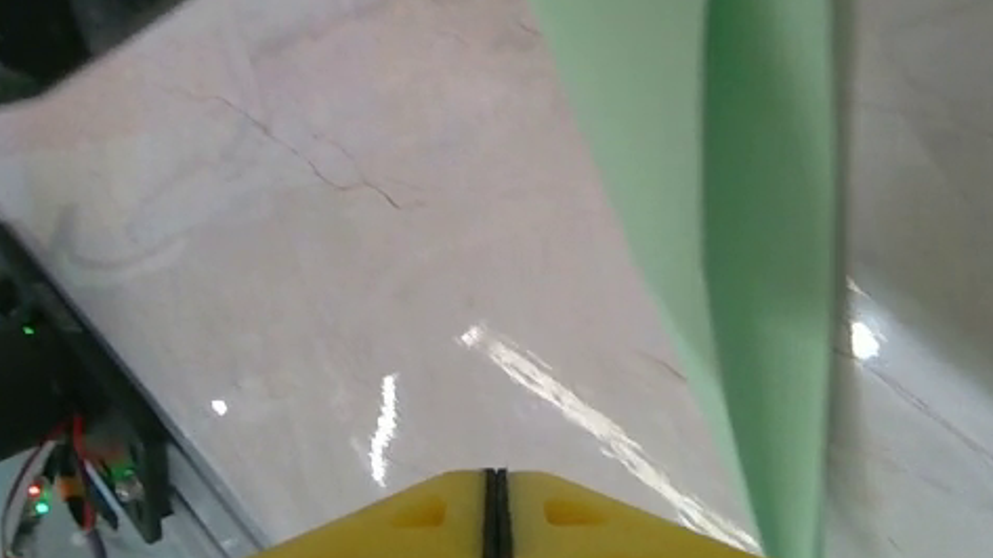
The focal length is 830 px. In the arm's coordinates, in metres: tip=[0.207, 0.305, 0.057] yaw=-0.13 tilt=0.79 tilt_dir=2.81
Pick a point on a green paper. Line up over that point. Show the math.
Green paper: pixel (683, 15)
Going straight down, the gripper lands at: (721, 358)
Offset right in the picture ~ -0.010 m
Offset up in the picture ~ 0.051 m
Picture right, in the arm's axes = (cos(yaw), sin(yaw)) = (cos(-0.13), sin(-0.13)) = (0.992, -0.130)
Picture up, in the arm's axes = (-sin(yaw), cos(yaw)) = (0.130, 0.992)
Move = offset right * picture right + offset up * picture up = -0.010 * (0.992, -0.130) + 0.051 * (0.130, 0.992) = (-0.003, 0.052) m
Goal = tip + move = (0.207, 0.305) + (-0.003, 0.052) = (0.204, 0.357) m
Distance to move = sqrt((-0.003)**2 + 0.052**2) = 0.052 m
Lined up before moving (within 0.02 m)? 0.052 >= 0.02, so no
